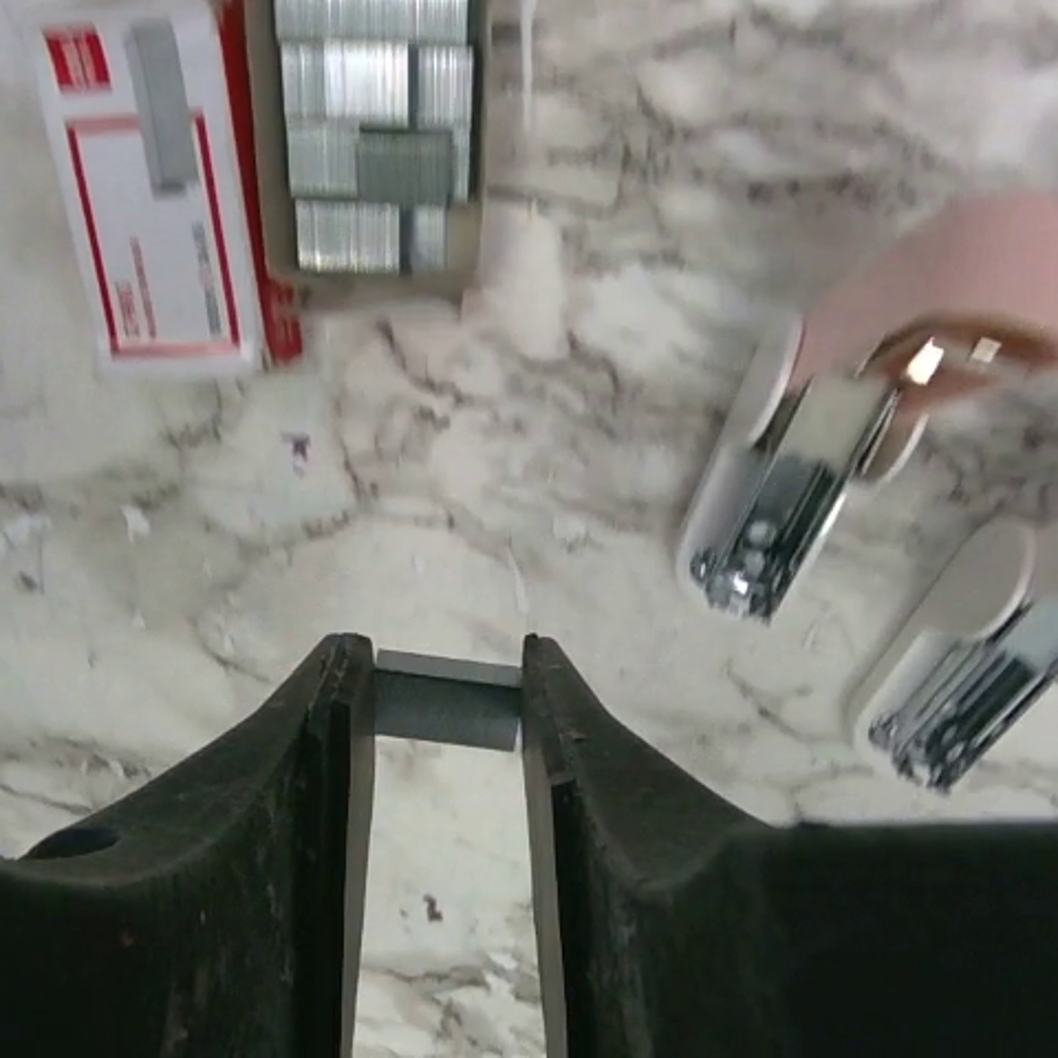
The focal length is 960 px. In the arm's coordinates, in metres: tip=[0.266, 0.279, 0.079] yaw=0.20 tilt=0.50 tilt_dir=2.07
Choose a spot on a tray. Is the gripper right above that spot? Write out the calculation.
Tray: at (373, 133)
Going straight down, the gripper lands at: (505, 506)
Error right in the picture ≈ -0.022 m
Error up in the picture ≈ 0.076 m
Picture right, in the arm's axes = (cos(yaw), sin(yaw)) = (cos(0.20), sin(0.20)) = (0.980, 0.199)
Picture up, in the arm's axes = (-sin(yaw), cos(yaw)) = (-0.199, 0.980)
Move = error right * picture right + error up * picture up = -0.022 * (0.980, 0.199) + 0.076 * (-0.199, 0.980) = (-0.037, 0.070) m
Target = tip + move = (0.266, 0.279) + (-0.037, 0.070) = (0.229, 0.349) m
Length of the move = sqrt((-0.037)^2 + 0.070^2) = 0.079 m
Lined up (within 0.02 m)? 0.079 >= 0.02, so no
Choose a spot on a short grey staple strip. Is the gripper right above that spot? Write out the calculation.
Short grey staple strip: at (448, 708)
Going straight down, the gripper lands at: (505, 506)
Error right in the picture ≈ -0.002 m
Error up in the picture ≈ -0.015 m
Picture right, in the arm's axes = (cos(yaw), sin(yaw)) = (cos(0.20), sin(0.20)) = (0.980, 0.199)
Picture up, in the arm's axes = (-sin(yaw), cos(yaw)) = (-0.199, 0.980)
Move = error right * picture right + error up * picture up = -0.002 * (0.980, 0.199) + (-0.015) * (-0.199, 0.980) = (0.001, -0.015) m
Target = tip + move = (0.266, 0.279) + (0.001, -0.015) = (0.267, 0.264) m
Length of the move = sqrt(0.001^2 + (-0.015)^2) = 0.015 m
Lined up (within 0.02 m)? 0.015 < 0.02, so yes
